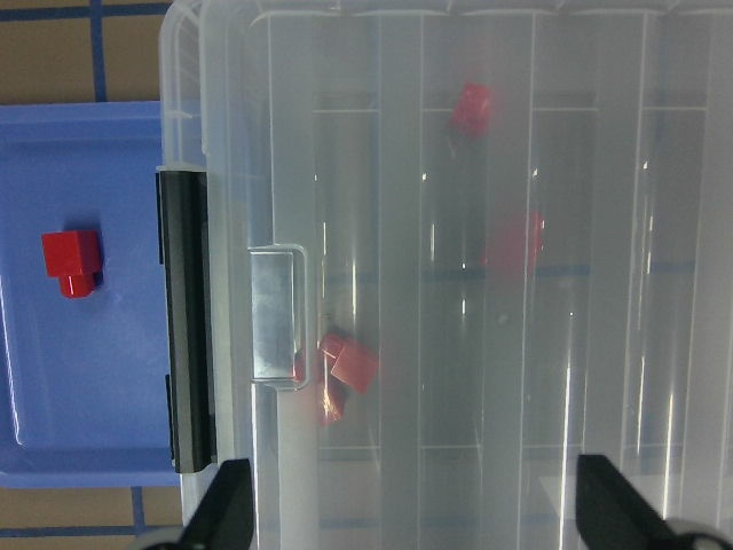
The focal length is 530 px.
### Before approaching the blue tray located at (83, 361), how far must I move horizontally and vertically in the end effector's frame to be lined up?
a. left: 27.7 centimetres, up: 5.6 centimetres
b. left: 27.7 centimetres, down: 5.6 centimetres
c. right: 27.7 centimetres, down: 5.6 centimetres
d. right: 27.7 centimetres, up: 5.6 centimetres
b. left: 27.7 centimetres, down: 5.6 centimetres

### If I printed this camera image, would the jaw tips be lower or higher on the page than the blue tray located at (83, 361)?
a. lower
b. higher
a. lower

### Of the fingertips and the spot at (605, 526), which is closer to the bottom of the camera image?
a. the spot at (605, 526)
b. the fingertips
a. the spot at (605, 526)

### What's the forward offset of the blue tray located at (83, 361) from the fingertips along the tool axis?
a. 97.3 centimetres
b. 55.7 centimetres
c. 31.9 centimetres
c. 31.9 centimetres

